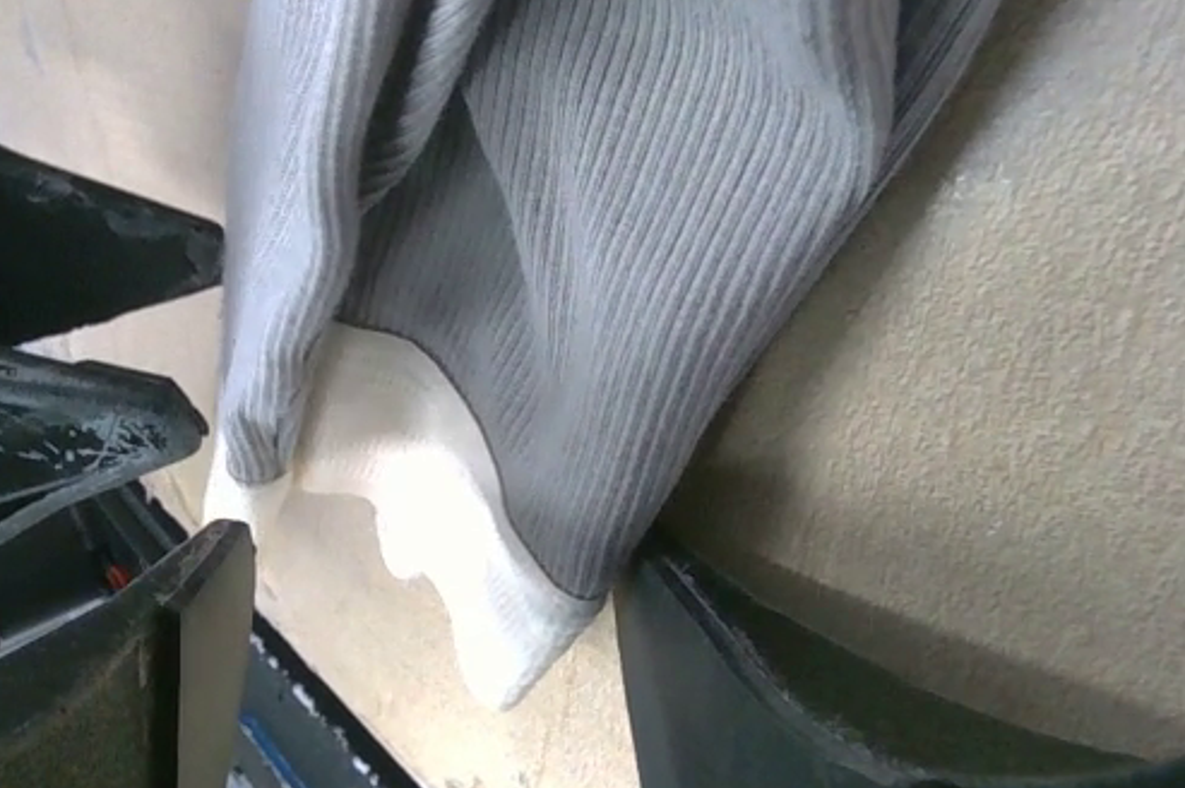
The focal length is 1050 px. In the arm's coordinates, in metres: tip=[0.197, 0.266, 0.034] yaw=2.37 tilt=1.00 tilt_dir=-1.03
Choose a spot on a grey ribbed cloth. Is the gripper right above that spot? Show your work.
Grey ribbed cloth: pixel (614, 44)
Spot straight below the gripper: (458, 528)
Error right in the picture ≈ 0.015 m
Error up in the picture ≈ 0.072 m
Picture right, in the arm's axes = (cos(yaw), sin(yaw)) = (cos(2.37), sin(2.37)) = (-0.717, 0.697)
Picture up, in the arm's axes = (-sin(yaw), cos(yaw)) = (-0.697, -0.717)
Move = error right × picture right + error up × picture up = 0.015 × (-0.717, 0.697) + 0.072 × (-0.697, -0.717) = (-0.061, -0.041) m
New position = tip + move = (0.197, 0.266) + (-0.061, -0.041) = (0.136, 0.225) m
Distance to move = √((-0.061)² + (-0.041)²) = 0.073 m
Lined up (within 0.02 m)? 0.073 ≥ 0.02, so no
